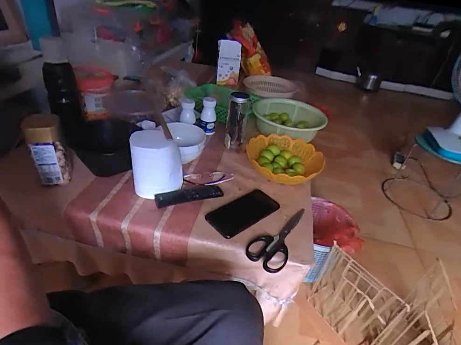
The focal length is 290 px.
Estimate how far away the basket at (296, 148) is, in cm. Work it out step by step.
Opposite edges: (245, 146), (324, 168)
True span across the line of sight ≈ 21.4 cm
Apparent span = √((324 - 245)² + (168 - 146)²) = 82 px
Distance from the camera = focal length × true span / apparent span = 290 × 21.4 / 82 = 75.7 cm
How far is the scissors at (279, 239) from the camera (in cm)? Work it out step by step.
Opposite edges: (245, 250), (303, 214)
True span across the line of sight ≈ 13.9 cm
Apparent span = √((303 - 245)² + (250 - 214)²) = 68 px
Distance from the camera = focal length × true span / apparent span = 290 × 13.9 / 68 = 59.3 cm
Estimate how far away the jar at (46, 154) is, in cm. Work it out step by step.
Opposite edges: (37, 113), (58, 185)
True span across the line of sight ≈ 15.2 cm
Apparent span = √((58 - 37)² + (185 - 113)²) = 75 px
Distance from the camera = focal length × true span / apparent span = 290 × 15.2 / 75 = 58.8 cm
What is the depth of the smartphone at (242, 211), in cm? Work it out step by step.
Opposite edges: (214, 228), (268, 195)
True span across the line of sight ≈ 13.6 cm
Apparent span = √((268 - 214)² + (228 - 195)²) = 63 px
Distance from the camera = focal length × true span / apparent span = 290 × 13.6 / 63 = 62.6 cm
